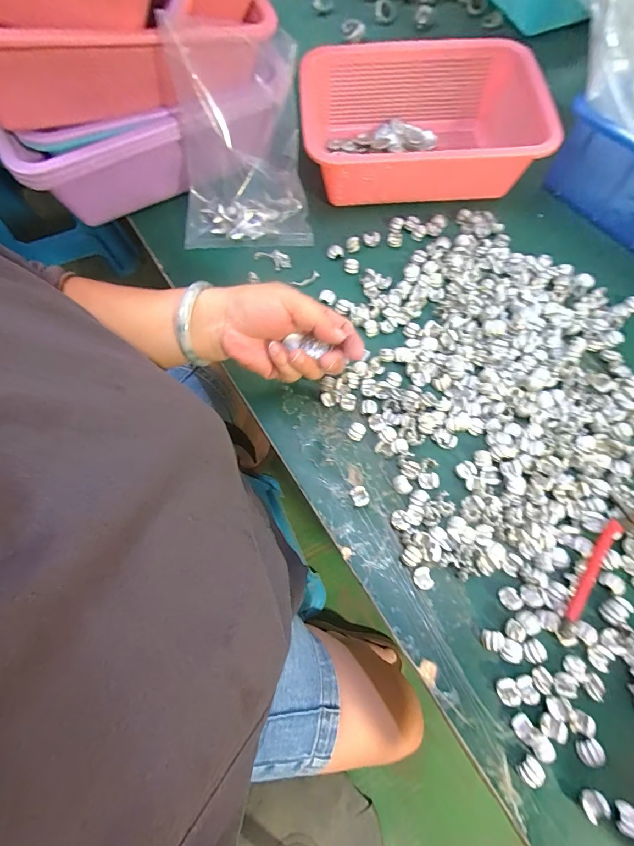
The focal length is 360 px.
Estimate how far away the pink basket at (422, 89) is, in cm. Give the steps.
Edges: (300, 129), (559, 116)
True size ≈ 30.5 cm
Size in pixels = √((559 − 300)² + (129 − 116)²) = 259 px
Depth = focal length × true size ÷ size in pixels = 360 × 30.5 ÷ 259 = 42.4 cm
